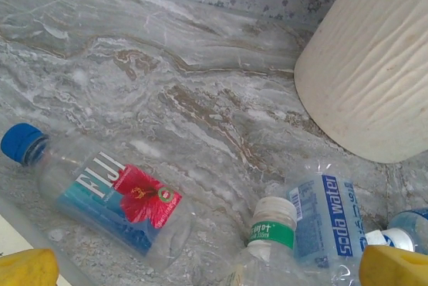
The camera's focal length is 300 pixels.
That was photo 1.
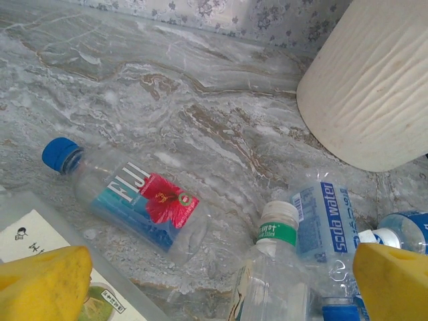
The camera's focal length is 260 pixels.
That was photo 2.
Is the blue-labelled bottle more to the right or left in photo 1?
Left.
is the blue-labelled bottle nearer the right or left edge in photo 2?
Left.
